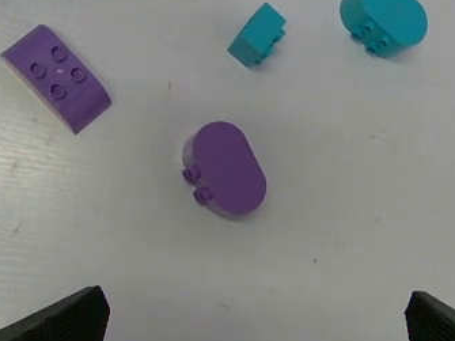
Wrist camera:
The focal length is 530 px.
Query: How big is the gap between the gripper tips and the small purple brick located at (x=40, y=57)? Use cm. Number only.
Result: 24.0
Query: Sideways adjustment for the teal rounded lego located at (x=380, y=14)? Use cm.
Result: 7.9 right
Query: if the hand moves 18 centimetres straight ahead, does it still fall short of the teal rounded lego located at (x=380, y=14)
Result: Yes.
